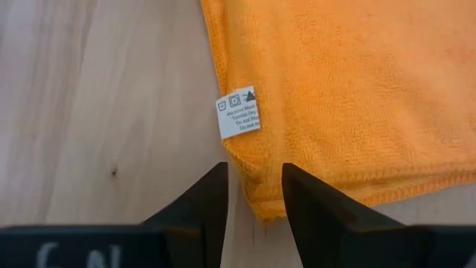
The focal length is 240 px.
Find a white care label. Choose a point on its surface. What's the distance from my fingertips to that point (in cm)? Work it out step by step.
Where the fingertips would meet: pixel (262, 176), depth ≈ 10.9 cm
White care label: pixel (239, 112), depth ≈ 12.3 cm
Ahead = object depth − fingertip depth = 12.3 − 10.9 = 1.4 cm
Right of the fingertips ≈ -1.0 cm
Down from the fingertips ≈ -3.0 cm
Straight-line distance = √(ahead² + right² + down²) = √(1.4² + (-1.0)² + (-3.0)²) = 3.5 cm
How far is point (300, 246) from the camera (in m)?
0.086
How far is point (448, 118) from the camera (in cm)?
12.9
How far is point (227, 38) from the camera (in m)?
0.135
